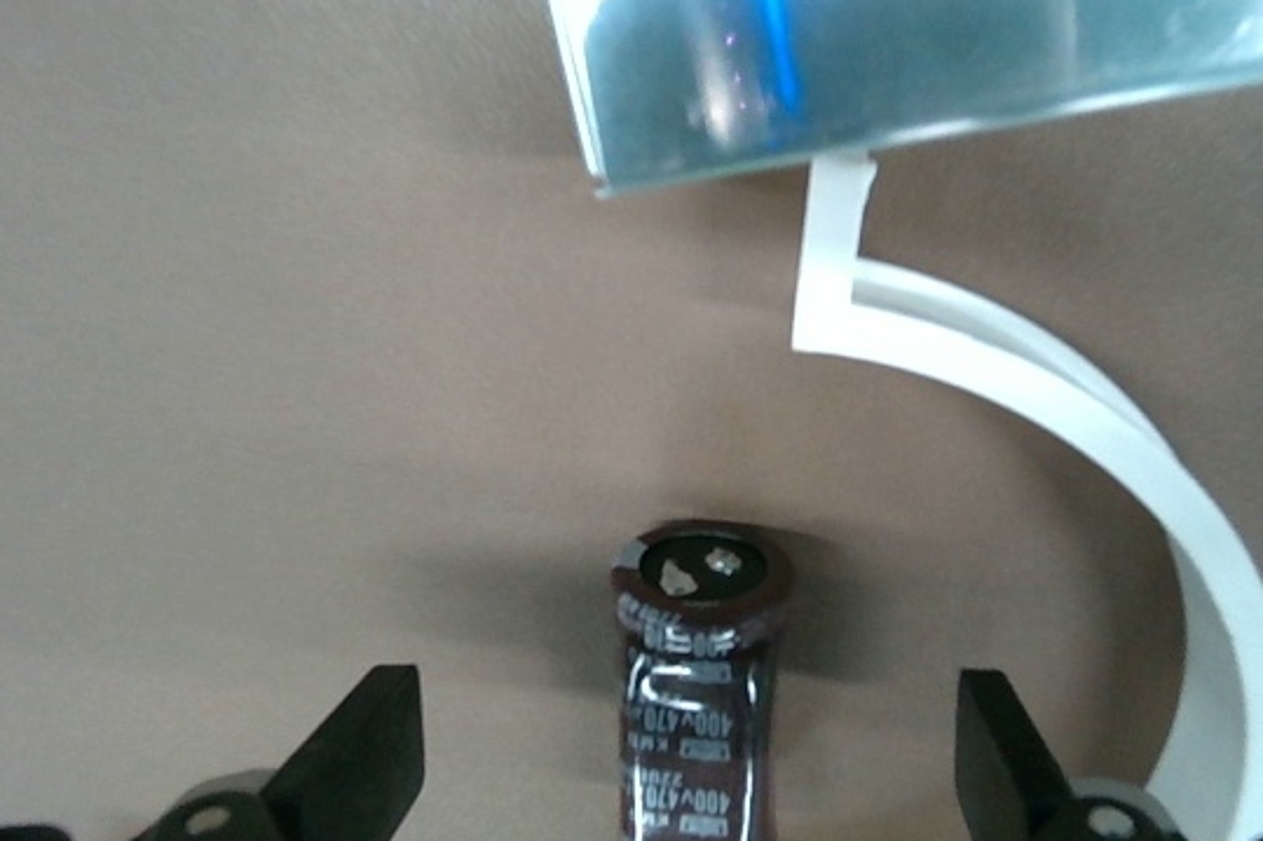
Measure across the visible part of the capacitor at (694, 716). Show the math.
True size: about 2.5 cm
Edges: (619, 716), (772, 716)
Size in the image = 772 - 619 = 153 px
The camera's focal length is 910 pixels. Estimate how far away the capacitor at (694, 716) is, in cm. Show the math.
Distance from the camera = focal length * true size / size in the image = 910 * 2.5 / 153 = 14.9 cm
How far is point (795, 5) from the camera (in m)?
0.096
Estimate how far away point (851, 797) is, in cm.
18.1
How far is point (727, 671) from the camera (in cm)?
14.1
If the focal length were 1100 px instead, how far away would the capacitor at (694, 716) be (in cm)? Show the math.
Distance from the camera = focal length * true size / size in the image = 1100 * 2.5 / 153 = 18.0 cm
